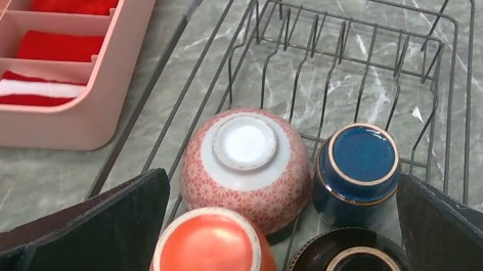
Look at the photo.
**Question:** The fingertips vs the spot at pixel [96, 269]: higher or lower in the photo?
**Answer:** Higher.

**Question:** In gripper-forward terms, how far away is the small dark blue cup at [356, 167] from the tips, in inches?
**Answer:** About 3.0 in.

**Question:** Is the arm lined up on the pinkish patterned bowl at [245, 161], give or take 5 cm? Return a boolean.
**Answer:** False

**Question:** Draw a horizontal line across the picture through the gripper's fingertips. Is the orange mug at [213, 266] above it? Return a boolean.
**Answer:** False.

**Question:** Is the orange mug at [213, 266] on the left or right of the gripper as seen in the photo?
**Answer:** Left.

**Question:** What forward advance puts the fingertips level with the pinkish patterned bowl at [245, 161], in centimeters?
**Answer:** About 9.2 cm.

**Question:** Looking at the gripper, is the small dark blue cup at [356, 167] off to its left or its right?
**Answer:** Right.

